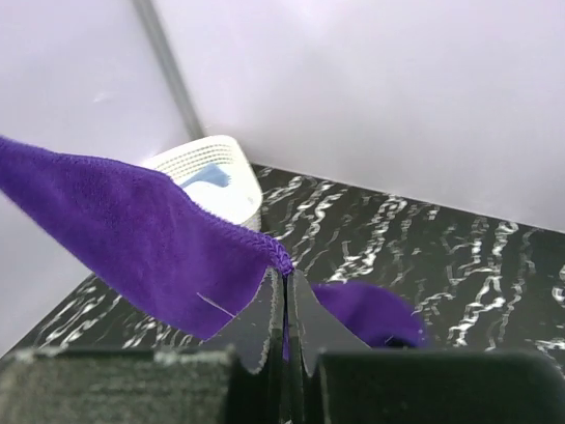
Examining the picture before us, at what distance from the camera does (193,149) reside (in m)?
1.011

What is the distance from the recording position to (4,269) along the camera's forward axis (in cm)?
77.5

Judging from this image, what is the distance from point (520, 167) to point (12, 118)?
2.877 feet

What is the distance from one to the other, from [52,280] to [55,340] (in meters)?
0.154

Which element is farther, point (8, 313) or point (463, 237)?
point (8, 313)

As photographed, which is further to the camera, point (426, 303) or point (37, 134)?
point (37, 134)

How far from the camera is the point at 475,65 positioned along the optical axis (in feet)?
1.936

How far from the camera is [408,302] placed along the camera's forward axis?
653 millimetres

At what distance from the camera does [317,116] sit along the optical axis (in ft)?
2.700

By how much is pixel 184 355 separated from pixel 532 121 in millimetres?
694

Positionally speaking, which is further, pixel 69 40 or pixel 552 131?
pixel 69 40

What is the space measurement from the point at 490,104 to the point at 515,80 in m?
0.049

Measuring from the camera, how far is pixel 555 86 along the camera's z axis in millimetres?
550

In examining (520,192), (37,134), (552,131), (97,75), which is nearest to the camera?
(552,131)

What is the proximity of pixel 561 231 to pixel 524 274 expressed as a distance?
12.2 centimetres

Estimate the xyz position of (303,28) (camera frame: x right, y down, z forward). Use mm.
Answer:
(36, -315, 705)

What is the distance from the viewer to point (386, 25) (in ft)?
2.046

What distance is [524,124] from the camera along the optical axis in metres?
0.606

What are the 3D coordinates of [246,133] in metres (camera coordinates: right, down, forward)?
(-0.087, -0.189, 0.986)

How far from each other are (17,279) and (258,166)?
0.574 metres

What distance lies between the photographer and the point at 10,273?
30.97 inches

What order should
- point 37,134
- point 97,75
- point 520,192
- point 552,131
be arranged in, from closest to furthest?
1. point 552,131
2. point 520,192
3. point 37,134
4. point 97,75

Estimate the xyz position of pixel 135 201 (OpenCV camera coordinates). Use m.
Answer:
(-0.081, -0.006, 0.226)
